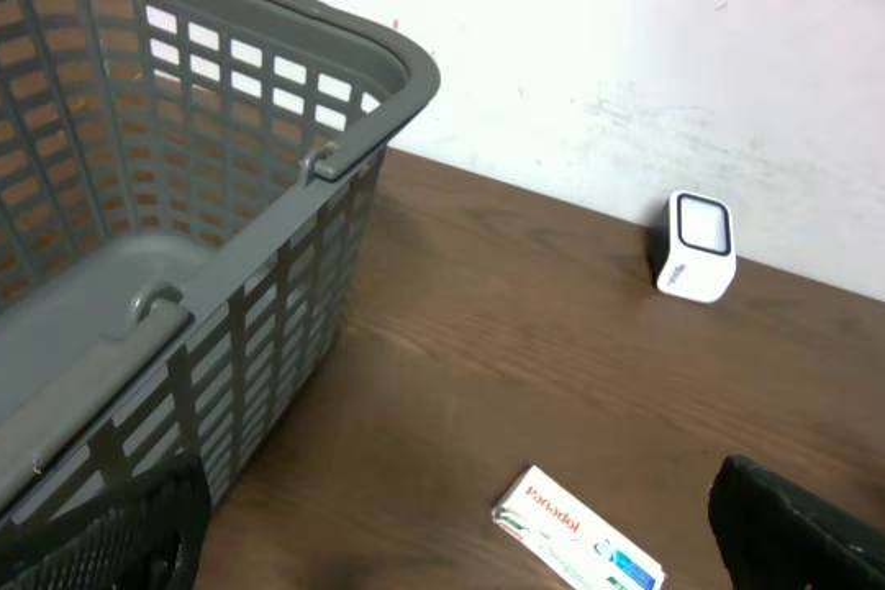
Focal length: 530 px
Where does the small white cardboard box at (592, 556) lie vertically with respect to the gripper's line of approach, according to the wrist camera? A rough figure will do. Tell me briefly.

Roughly 27 centimeters down.

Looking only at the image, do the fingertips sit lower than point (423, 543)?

No.

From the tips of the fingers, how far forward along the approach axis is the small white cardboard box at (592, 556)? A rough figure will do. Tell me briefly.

20 centimeters ahead.

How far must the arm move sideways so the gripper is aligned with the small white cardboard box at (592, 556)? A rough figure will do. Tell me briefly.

About 10 centimeters to the right, I think.

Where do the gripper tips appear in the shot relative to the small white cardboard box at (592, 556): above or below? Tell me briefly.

In the shot, the gripper tips are above the small white cardboard box at (592, 556).

